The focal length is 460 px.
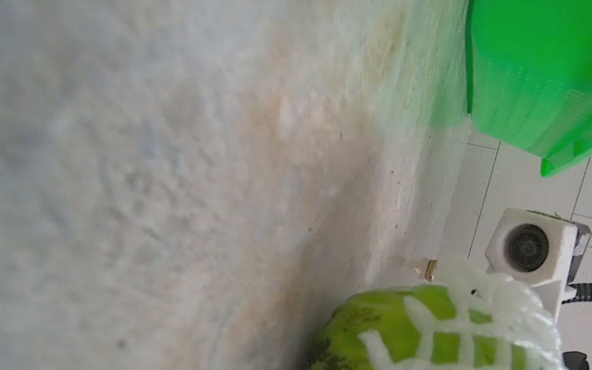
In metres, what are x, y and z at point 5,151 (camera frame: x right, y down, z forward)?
(-0.020, -0.002, 0.033)

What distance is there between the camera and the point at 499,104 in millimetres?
366

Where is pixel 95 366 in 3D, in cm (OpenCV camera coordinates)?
(-2.0, 1.7, 4.4)

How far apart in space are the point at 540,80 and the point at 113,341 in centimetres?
28.1

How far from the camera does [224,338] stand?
0.07 metres

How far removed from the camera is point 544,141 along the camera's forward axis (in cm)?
38.5

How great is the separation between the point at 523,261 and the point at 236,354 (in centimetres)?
22.6

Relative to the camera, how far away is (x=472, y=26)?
0.27 metres

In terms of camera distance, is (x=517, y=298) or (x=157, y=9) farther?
(x=517, y=298)

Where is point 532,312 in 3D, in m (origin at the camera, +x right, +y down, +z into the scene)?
(0.062, 0.031, 0.112)

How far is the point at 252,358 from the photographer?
0.08 m

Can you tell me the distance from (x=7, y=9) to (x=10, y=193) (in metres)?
0.01

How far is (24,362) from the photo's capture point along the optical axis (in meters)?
0.04

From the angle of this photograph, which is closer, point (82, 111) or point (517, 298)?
point (82, 111)

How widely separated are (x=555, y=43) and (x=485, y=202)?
445mm

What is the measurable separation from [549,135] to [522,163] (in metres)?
0.31

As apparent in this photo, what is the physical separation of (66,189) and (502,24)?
0.874 feet

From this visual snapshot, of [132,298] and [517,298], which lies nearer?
[132,298]

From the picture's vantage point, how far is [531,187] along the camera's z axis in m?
0.64

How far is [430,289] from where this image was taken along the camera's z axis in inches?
4.58

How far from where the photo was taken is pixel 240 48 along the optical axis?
5.8cm
